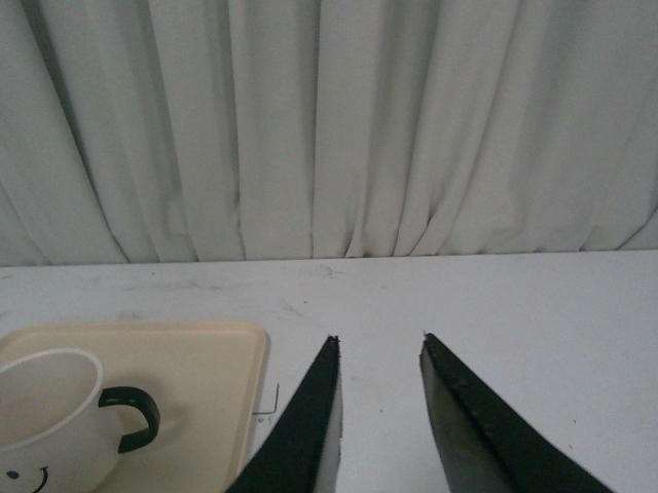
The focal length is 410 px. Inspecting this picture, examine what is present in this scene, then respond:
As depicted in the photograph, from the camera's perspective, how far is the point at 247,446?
35.8 centimetres

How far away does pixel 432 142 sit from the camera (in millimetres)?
510

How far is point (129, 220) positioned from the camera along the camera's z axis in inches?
22.32

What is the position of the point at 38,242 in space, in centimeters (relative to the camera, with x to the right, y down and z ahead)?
(-41.9, -1.2, 58.5)

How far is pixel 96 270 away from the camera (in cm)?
60.7

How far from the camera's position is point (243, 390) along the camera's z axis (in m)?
0.416

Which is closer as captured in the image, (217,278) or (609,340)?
(609,340)

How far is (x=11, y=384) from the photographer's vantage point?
0.329 meters

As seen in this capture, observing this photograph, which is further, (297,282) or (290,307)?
(297,282)

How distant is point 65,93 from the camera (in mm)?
472

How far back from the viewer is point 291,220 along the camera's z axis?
582mm

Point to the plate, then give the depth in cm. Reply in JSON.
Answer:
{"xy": [207, 381], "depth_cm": 42.6}

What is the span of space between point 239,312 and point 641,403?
449 mm

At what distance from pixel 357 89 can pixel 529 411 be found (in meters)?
0.386

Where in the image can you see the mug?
(46, 416)

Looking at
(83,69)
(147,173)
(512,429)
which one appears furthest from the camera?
(147,173)

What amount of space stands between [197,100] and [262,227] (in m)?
0.191

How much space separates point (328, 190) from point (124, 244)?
31.1 centimetres

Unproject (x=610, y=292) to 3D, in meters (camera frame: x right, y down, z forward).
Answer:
(0.388, 0.056, 0.560)
